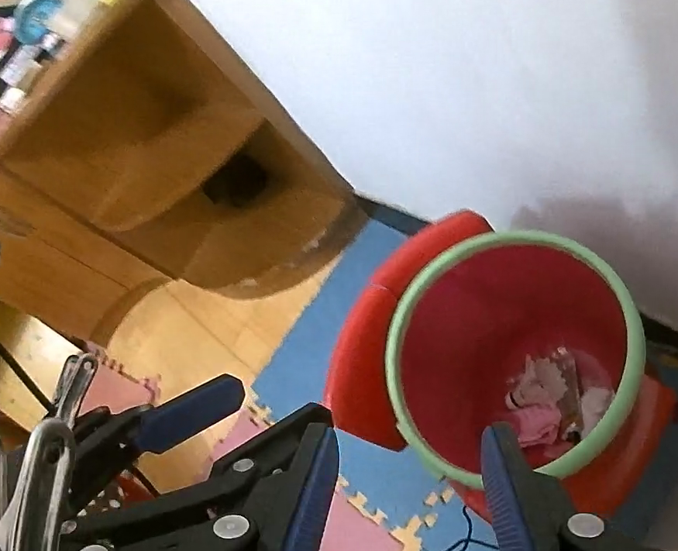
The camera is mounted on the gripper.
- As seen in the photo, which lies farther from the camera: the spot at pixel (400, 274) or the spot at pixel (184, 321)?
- The spot at pixel (184, 321)
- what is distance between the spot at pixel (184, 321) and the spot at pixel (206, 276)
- 20.2 cm
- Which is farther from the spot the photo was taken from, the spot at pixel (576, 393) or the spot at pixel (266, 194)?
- The spot at pixel (266, 194)
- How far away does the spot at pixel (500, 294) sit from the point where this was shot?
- 49.5 cm
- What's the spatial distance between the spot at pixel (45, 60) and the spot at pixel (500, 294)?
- 85.9 cm
